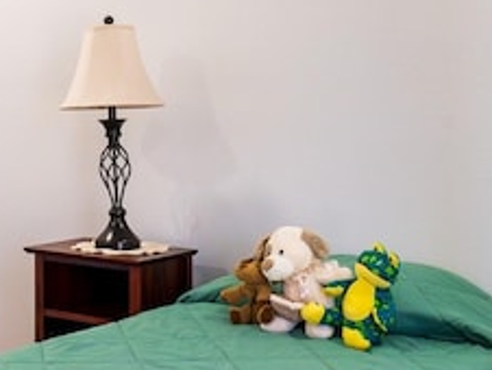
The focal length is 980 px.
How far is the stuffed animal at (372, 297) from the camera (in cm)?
251.4
